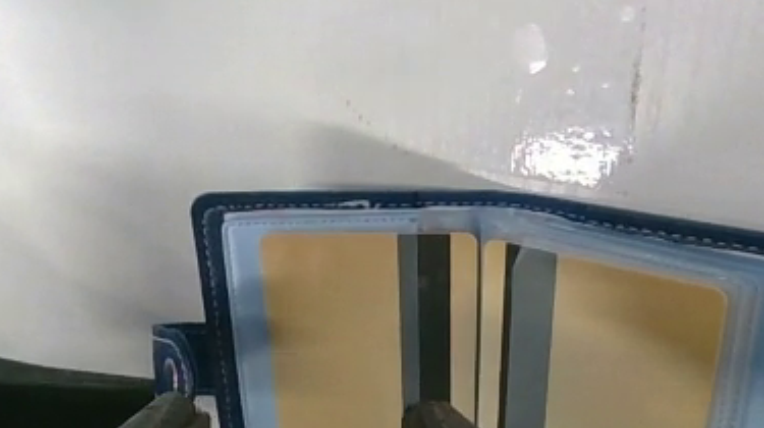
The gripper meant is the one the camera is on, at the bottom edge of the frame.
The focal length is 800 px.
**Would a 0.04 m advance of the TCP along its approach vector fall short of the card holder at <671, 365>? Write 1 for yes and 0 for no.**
0

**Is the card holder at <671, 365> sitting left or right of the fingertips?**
Right, I think.

